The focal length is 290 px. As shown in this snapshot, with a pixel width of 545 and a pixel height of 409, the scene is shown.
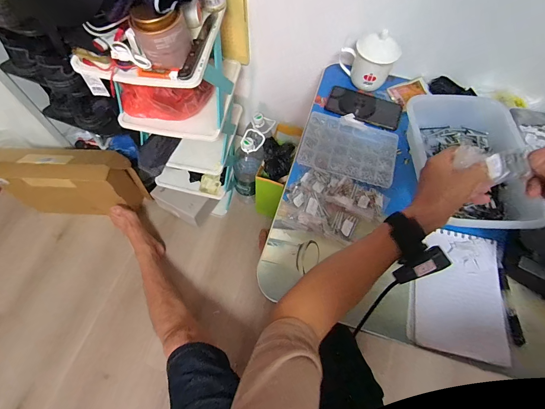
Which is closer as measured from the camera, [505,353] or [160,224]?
[505,353]

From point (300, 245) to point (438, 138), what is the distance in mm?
404

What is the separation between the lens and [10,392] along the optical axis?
826mm

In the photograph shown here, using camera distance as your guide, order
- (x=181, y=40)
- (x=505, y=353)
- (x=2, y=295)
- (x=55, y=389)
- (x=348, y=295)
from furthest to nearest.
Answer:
(x=2, y=295) → (x=55, y=389) → (x=181, y=40) → (x=505, y=353) → (x=348, y=295)

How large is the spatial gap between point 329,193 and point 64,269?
953mm

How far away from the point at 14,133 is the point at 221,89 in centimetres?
83.0

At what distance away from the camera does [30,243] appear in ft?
3.319

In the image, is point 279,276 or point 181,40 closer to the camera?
point 279,276

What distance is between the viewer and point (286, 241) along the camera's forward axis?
0.521 meters

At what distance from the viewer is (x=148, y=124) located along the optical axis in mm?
688

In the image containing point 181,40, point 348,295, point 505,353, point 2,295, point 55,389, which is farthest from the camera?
point 2,295

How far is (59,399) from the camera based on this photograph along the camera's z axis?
2.694 ft

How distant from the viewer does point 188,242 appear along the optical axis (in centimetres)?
102.6

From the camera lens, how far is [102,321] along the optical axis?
0.919m

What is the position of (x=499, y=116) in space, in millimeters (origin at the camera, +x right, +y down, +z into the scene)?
(459, -177, 591)

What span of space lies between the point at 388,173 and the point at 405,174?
5.2 centimetres

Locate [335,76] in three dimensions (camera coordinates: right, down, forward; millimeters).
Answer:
(152, -308, 702)

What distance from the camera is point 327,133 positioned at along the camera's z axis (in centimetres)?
62.0

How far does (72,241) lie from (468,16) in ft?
4.145

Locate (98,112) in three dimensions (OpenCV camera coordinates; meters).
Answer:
(-0.490, -0.258, 0.822)

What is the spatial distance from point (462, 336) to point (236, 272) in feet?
2.264

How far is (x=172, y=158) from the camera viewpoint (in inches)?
32.25

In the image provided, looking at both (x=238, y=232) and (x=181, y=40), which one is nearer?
(x=181, y=40)
